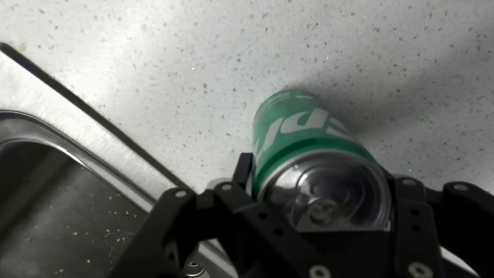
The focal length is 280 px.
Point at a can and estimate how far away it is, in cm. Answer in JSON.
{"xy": [322, 158], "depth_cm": 12.1}
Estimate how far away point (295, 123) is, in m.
0.146
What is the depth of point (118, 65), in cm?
20.5
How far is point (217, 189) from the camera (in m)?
0.121
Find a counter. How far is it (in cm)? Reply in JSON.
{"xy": [185, 77], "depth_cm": 20.7}
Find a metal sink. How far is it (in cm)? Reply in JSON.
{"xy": [42, 100], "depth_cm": 21.4}
